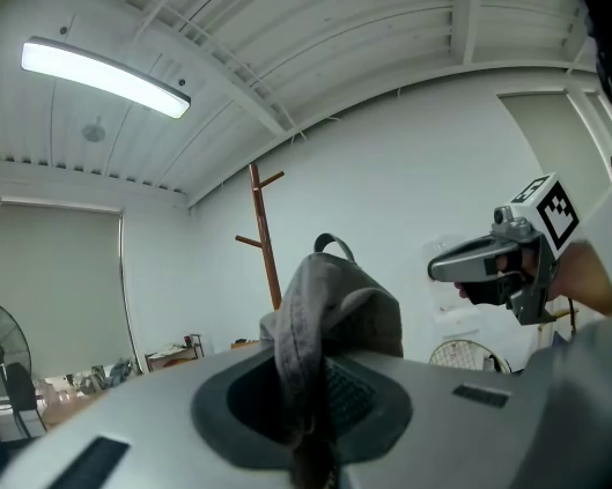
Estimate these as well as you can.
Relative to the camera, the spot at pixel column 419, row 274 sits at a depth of 1.17m.
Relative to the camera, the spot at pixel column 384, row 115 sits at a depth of 1.39m.
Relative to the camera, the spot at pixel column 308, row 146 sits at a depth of 1.70m.
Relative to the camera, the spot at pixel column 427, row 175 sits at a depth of 1.21m.
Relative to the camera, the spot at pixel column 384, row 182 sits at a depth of 1.35m.
